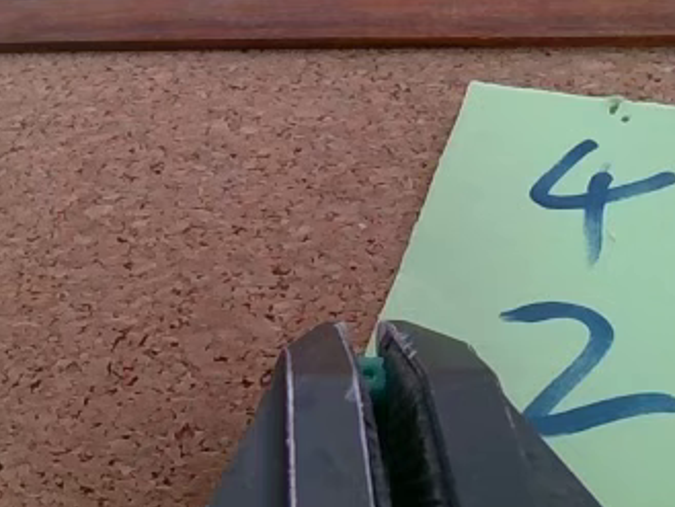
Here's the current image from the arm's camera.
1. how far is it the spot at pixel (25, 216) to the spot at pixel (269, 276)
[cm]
approx. 4.7 centimeters
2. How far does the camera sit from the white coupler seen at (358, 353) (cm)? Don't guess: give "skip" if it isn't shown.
skip
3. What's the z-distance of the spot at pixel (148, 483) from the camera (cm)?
approx. 10.2 centimeters
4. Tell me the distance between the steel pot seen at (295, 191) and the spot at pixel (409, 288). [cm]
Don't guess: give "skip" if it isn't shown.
skip
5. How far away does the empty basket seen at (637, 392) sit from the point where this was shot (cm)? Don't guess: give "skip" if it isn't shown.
skip
